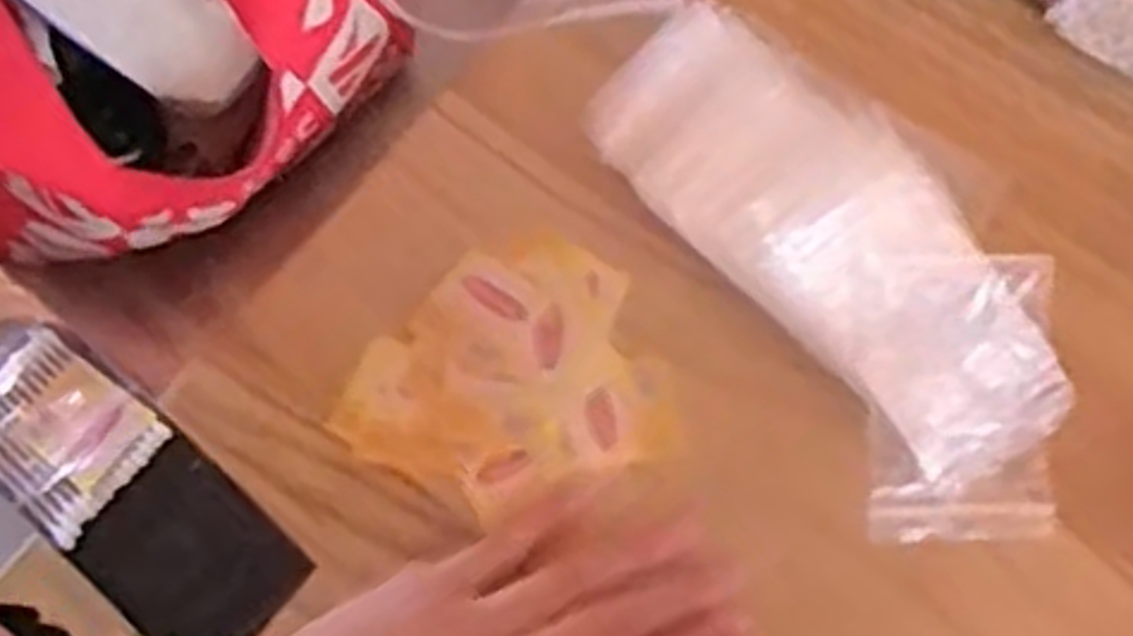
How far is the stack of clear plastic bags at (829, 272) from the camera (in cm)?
57.1
